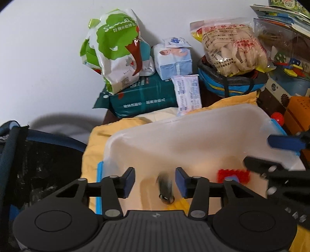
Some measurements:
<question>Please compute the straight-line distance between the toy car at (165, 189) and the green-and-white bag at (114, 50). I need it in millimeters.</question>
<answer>Just about 379 millimeters.</answer>
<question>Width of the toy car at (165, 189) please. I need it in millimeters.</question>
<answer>The toy car at (165, 189): about 26 millimeters.</answer>
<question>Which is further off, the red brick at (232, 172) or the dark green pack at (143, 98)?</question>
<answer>The dark green pack, by depth.</answer>
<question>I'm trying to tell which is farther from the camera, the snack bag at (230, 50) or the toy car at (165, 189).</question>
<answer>I'd go with the snack bag.</answer>
